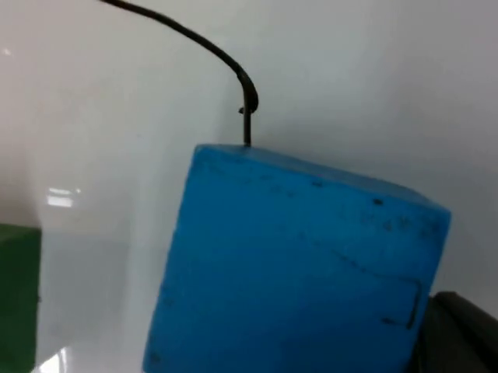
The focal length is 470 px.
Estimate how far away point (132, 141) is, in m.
0.15
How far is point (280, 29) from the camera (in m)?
0.14
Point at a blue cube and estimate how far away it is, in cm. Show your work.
Position in the image: (300, 272)
Endpoints: (169, 252), (424, 314)
Size in pixels = √((424 − 169)² + (314 − 252)²) = 262 px
True size ≈ 5.1 cm
Depth = focal length × true size / size in pixels = 470 × 5.1 / 262 = 9.1 cm
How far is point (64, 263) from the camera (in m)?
0.15
